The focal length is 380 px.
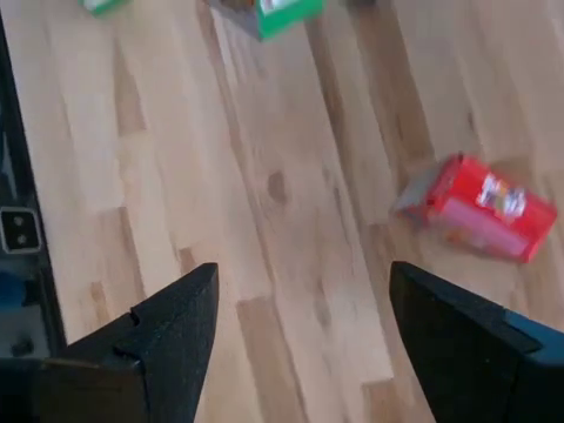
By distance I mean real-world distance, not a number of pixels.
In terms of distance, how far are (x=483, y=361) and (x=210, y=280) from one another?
0.196 ft

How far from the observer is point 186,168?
0.39m

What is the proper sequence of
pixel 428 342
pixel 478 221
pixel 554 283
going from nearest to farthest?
pixel 428 342 → pixel 478 221 → pixel 554 283

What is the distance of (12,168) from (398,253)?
41.2 cm

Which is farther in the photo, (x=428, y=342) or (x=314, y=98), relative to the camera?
(x=314, y=98)

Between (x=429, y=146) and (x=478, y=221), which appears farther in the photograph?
(x=429, y=146)

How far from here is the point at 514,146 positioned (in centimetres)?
35.9

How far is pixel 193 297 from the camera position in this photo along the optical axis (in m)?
0.08

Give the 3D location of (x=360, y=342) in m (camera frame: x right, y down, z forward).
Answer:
(0.074, 0.125, 0.365)

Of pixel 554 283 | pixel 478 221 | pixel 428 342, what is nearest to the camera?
pixel 428 342

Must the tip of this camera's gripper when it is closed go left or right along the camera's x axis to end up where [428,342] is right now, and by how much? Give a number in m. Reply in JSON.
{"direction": "right", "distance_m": 0.024}

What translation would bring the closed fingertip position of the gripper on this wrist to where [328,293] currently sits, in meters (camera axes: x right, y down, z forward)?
(0.037, 0.060, 0.260)

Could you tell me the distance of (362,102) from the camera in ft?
1.22

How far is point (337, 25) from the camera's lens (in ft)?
1.24

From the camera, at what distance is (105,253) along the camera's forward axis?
389 mm

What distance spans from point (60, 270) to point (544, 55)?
1.717 ft

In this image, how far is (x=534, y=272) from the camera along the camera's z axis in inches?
13.92

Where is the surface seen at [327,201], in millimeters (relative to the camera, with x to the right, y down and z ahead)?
(44, -10, 372)

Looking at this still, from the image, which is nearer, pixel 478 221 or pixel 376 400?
pixel 478 221

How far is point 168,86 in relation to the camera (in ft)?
1.28

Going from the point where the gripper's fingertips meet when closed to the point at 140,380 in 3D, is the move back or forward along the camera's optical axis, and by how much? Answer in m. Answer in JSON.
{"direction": "back", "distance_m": 0.051}

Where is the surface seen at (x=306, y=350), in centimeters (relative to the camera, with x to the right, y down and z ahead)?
(2.3, 13.5, 36.9)

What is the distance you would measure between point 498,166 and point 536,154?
0.04 m

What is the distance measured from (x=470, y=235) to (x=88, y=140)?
36.9 cm

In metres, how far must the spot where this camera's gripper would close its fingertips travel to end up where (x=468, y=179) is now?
0.17

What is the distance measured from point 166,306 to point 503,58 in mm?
404

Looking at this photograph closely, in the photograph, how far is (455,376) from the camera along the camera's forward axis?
75 mm
